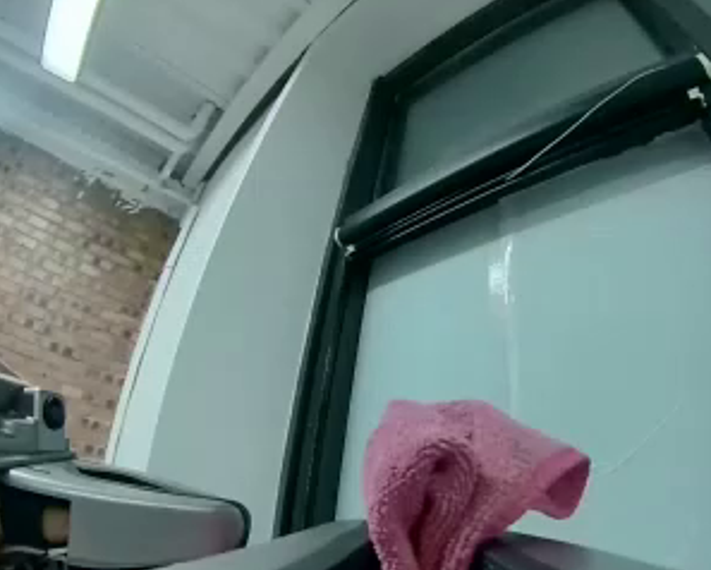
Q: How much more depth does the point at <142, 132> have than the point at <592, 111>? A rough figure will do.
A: The point at <142, 132> is 135 cm farther back.
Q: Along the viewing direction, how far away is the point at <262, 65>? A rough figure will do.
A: It's 162 cm away.
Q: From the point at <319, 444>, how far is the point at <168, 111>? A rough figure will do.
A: Close to 206 cm.
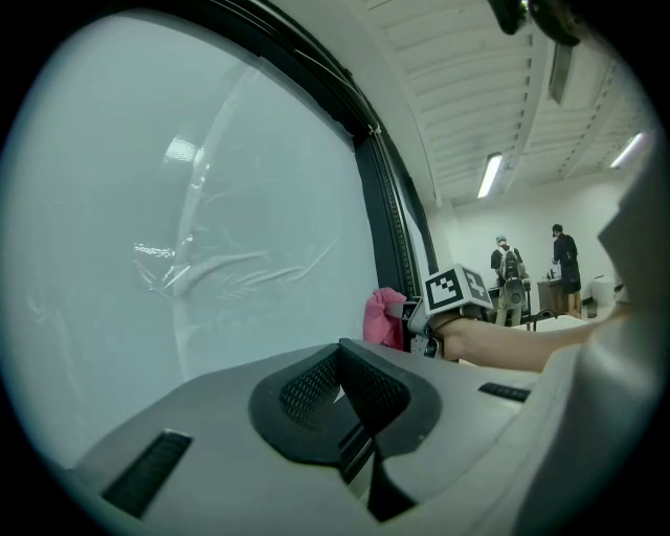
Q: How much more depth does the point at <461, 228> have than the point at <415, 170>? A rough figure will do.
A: The point at <461, 228> is 79 cm farther back.
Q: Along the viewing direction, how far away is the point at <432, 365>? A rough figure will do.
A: It's 7 cm away.
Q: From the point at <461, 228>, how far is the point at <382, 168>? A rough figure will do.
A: Close to 323 cm.
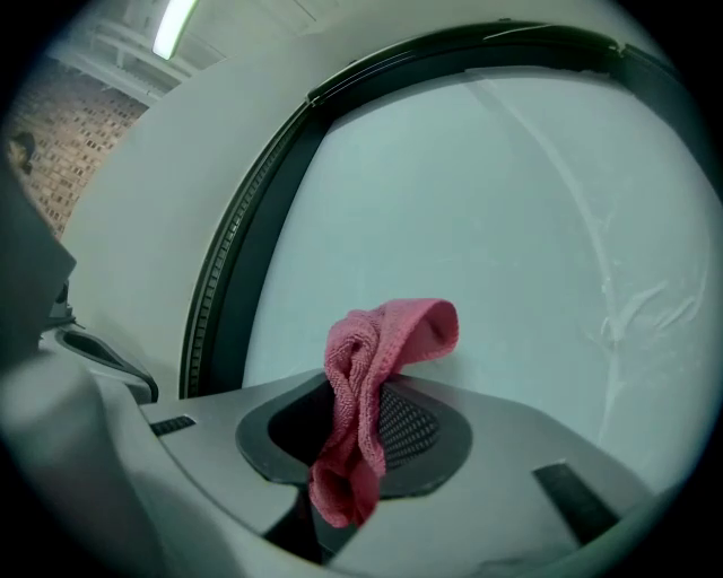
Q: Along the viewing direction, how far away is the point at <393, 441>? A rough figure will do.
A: It's 7 cm away.
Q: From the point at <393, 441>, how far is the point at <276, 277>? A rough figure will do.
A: Close to 25 cm.
